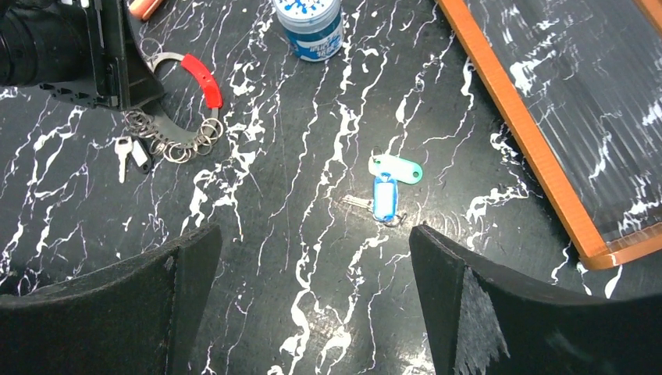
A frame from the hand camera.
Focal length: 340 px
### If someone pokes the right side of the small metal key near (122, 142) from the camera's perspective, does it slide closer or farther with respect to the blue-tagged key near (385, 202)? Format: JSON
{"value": "farther"}

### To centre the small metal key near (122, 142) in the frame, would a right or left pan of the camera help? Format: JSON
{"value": "left"}

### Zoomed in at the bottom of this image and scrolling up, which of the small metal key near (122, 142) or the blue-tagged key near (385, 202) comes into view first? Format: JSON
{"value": "the blue-tagged key"}

